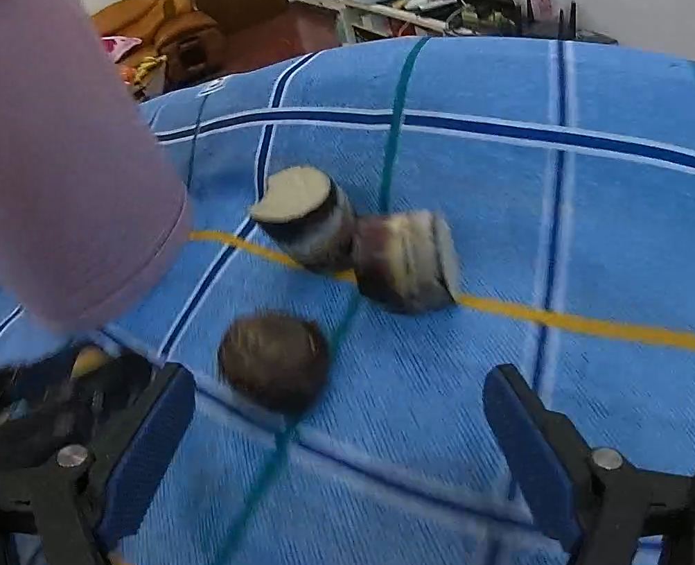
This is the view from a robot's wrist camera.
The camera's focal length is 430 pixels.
Subtracting the depth of the dark brown fruit at pixel (273, 355) from that of the spot at (354, 151) gives 0.06 metres.
The lilac cylinder at pixel (13, 123) sits 0.13 metres from the camera.
The spot at (265, 340) lies at roughly 0.15 metres from the camera.
